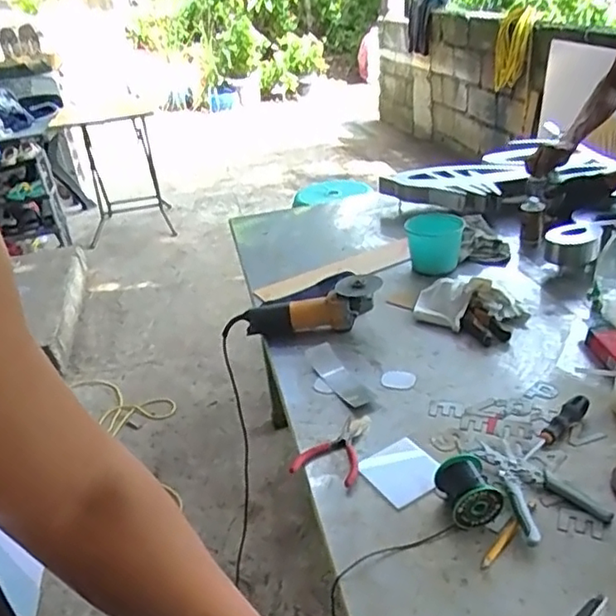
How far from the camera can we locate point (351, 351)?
3.892 ft

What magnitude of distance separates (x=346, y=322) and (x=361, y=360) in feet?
0.36

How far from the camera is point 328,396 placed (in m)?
1.09

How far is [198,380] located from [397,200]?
1077 millimetres

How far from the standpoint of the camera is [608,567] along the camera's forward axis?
0.77 meters

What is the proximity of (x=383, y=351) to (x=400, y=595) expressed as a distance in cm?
52.8

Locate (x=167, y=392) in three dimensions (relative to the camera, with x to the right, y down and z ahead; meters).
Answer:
(-0.520, 0.314, 2.306)

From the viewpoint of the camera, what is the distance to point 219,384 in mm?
2307

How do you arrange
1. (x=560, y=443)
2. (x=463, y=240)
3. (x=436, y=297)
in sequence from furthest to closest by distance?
(x=463, y=240) → (x=436, y=297) → (x=560, y=443)

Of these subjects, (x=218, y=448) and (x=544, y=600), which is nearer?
(x=544, y=600)

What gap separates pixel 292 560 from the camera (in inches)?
69.46

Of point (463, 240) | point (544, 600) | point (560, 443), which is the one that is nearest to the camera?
point (544, 600)

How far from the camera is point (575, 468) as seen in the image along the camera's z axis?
0.90 meters

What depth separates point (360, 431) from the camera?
1.00m

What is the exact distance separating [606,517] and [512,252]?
2.550 ft

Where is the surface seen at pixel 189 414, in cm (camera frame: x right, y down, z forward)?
(-43.2, 38.7, 226.4)

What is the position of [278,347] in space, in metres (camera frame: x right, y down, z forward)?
(-0.057, 0.078, 1.222)

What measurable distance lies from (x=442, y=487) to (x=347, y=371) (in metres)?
0.34

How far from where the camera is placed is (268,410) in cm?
220.1

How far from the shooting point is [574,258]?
143.9 cm

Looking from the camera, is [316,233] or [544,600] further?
[316,233]

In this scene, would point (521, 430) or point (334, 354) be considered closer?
point (521, 430)

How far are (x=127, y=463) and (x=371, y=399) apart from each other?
0.70 meters
